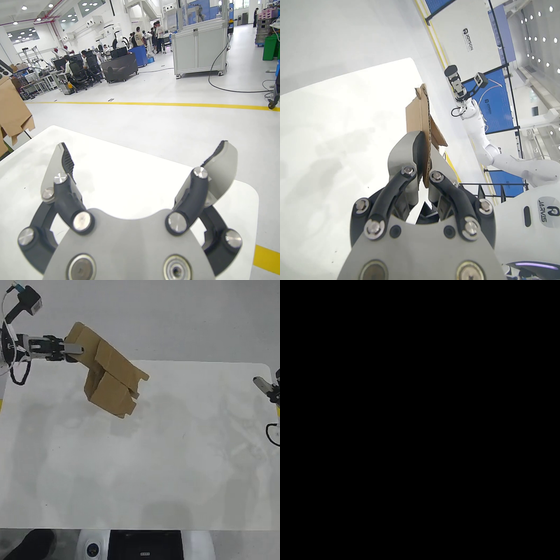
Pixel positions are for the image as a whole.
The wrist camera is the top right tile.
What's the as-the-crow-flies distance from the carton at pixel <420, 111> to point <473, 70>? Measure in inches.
Roughly 125.0 inches in a straight line.
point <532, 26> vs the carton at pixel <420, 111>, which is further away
I think point <532, 26>.
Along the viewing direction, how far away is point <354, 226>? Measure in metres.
I'd say 0.063 metres.
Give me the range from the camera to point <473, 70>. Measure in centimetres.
Around 269.1 centimetres.
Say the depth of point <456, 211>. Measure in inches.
Point <456, 211> sits about 2.6 inches away.
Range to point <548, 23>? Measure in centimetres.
Depth: 300.2 centimetres.
